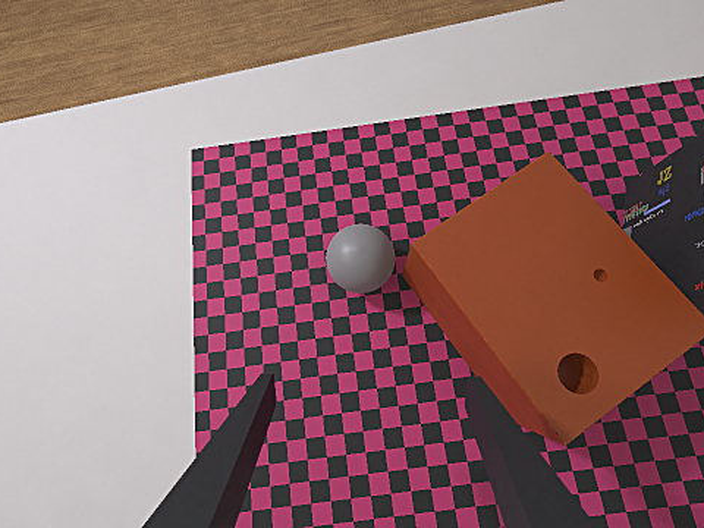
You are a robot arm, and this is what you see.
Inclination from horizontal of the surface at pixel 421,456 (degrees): 0
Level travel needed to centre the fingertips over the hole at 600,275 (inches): 4.3
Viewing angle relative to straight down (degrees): 15
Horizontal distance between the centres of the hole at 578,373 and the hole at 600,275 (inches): 1.7
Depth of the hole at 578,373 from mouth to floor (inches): 0.6
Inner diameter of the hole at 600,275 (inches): 0.2
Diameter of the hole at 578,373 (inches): 0.6
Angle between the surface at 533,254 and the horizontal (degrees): 0
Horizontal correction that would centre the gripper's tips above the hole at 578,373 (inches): 3.3
